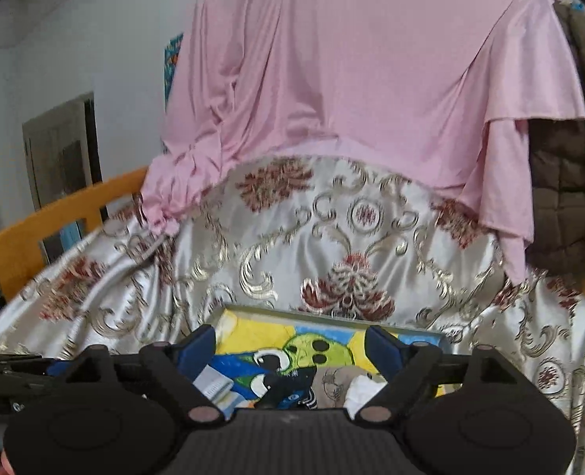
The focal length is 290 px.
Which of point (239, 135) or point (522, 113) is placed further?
point (239, 135)

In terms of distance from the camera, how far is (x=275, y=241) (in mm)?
486

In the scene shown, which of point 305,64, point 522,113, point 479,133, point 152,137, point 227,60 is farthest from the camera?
point 152,137

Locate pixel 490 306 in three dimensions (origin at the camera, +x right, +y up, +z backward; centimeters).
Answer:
(34.0, -11.2, -40.7)

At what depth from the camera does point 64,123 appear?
1130 mm

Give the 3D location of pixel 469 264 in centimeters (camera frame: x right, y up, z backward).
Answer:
(30.6, -4.2, -43.9)

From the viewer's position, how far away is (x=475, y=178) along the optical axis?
0.621m

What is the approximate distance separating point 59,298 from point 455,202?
755 mm

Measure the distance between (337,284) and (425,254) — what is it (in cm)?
15.7

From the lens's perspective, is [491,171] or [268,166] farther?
[268,166]

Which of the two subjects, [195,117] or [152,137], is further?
[152,137]

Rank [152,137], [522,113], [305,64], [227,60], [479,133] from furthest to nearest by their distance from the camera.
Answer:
[152,137], [227,60], [305,64], [479,133], [522,113]

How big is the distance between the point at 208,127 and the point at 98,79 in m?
0.786

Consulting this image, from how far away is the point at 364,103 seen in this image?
30.06 inches

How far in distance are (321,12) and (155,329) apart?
36.45 inches

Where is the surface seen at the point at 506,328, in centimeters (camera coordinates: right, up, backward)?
(39.3, -15.8, -41.1)

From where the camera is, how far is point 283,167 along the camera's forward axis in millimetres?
617

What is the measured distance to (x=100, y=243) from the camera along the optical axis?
48.8 cm

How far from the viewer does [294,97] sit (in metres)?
0.841

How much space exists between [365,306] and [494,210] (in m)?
0.342

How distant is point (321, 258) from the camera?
0.472 meters

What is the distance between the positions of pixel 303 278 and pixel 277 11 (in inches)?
33.66

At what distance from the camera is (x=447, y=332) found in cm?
39.4
